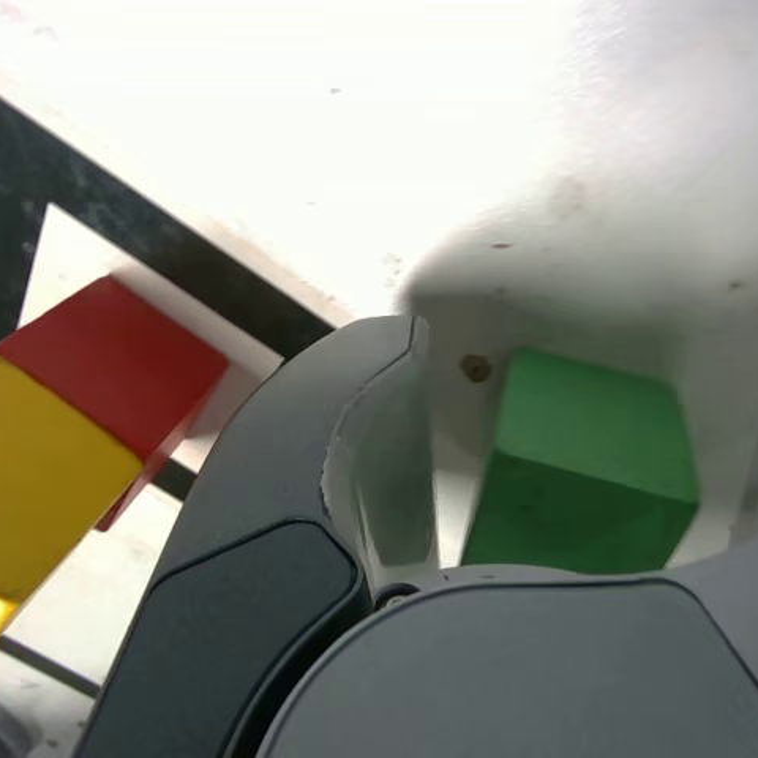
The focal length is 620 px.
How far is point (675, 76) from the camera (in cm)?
11.0
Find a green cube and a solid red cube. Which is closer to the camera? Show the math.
Green cube: pixel (591, 490), depth ≈ 11.5 cm
Solid red cube: pixel (111, 354), depth ≈ 14.8 cm
Comparison: 11.5 < 14.8
Closer to the camera: green cube
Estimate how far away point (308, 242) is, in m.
0.145
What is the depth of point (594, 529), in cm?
11.9
